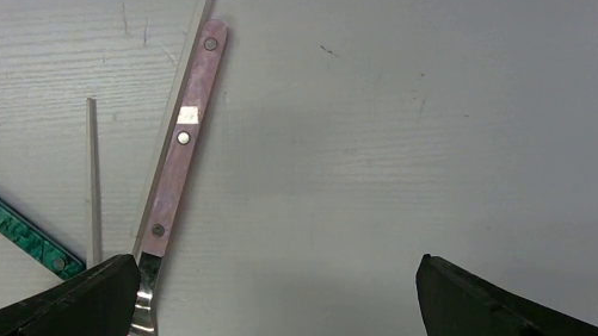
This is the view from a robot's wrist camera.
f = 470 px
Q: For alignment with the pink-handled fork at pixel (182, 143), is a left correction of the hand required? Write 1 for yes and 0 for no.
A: 1
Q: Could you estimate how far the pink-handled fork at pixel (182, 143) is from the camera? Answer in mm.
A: That's 227mm.
